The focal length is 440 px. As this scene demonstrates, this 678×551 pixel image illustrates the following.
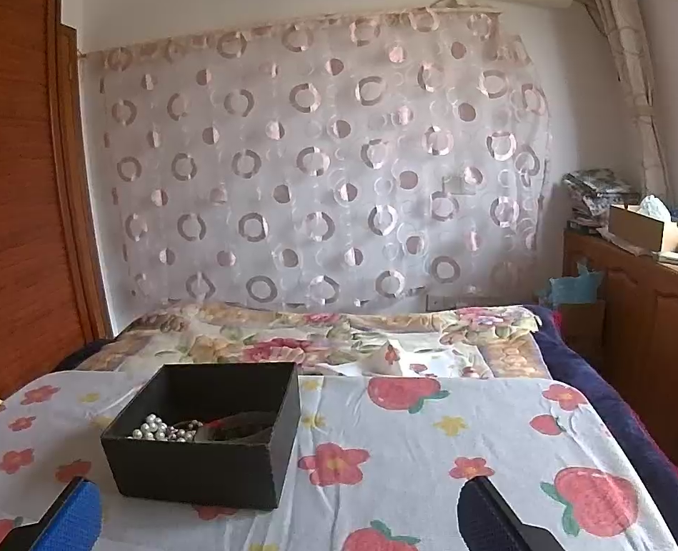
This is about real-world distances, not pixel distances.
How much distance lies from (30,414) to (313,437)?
0.333 metres

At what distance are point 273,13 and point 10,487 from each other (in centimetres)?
225.3

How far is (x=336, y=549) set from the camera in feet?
0.759

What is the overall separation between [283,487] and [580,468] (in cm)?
23.9

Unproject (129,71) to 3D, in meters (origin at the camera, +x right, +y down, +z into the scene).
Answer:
(-1.047, -1.146, 1.984)

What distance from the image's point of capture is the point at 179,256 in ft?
7.224

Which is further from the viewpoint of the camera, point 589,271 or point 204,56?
point 204,56

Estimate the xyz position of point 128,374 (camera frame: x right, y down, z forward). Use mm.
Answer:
(-262, 118, 495)

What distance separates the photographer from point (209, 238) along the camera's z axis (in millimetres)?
2177

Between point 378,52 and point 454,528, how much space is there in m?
2.116

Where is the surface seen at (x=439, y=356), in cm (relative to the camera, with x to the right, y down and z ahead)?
(27.4, 21.1, 116.3)

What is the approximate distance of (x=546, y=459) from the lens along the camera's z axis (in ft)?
1.014

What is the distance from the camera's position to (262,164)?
209.0cm

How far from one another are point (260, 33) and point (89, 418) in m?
2.080

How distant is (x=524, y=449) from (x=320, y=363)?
2.799 feet

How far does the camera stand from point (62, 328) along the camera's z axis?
1.165m

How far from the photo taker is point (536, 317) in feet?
4.322

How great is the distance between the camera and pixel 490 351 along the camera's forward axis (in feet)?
3.811

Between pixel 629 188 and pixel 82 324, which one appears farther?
pixel 629 188

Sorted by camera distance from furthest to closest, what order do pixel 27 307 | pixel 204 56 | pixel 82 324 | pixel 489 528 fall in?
1. pixel 204 56
2. pixel 82 324
3. pixel 27 307
4. pixel 489 528

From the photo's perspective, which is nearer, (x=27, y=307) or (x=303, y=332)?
(x=27, y=307)

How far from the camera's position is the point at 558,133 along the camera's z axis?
6.485ft

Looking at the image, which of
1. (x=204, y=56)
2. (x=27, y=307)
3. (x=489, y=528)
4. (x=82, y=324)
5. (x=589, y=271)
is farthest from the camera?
(x=204, y=56)
